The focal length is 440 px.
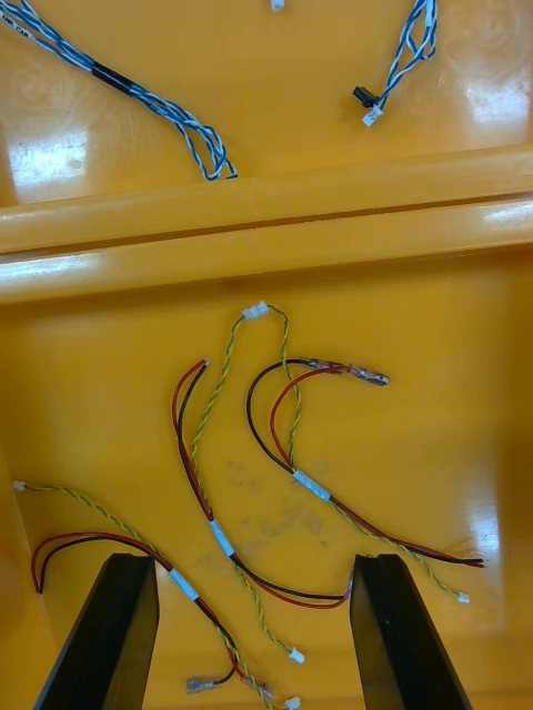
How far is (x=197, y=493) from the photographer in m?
0.241

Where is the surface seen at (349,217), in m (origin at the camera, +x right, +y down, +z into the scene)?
(0.031, -0.046, 0.148)

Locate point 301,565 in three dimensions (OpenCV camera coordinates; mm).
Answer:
(26, 121, 251)

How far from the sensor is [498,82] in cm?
19.3

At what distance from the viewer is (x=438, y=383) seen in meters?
0.225

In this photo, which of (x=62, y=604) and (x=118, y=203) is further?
(x=62, y=604)

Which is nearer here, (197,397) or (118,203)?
(118,203)

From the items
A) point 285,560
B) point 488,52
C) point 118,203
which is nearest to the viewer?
point 118,203

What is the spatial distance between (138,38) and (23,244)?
11.3 centimetres

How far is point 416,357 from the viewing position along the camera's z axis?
223 mm

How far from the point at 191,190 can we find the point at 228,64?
0.289 ft

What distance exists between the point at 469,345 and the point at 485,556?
12.5cm

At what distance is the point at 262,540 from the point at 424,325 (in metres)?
0.148

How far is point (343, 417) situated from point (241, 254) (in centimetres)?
11.7

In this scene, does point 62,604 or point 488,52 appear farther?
point 62,604

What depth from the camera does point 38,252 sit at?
0.504 ft

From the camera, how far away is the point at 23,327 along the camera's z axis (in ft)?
0.738

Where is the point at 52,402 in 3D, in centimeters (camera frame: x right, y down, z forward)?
(-10.9, 2.5, 23.4)

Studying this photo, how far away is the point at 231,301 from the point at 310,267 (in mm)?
73

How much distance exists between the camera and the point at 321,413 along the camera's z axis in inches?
9.08

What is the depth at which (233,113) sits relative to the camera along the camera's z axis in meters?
0.199

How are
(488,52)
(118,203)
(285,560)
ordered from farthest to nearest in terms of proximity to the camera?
(285,560) > (488,52) > (118,203)

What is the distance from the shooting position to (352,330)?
220 millimetres
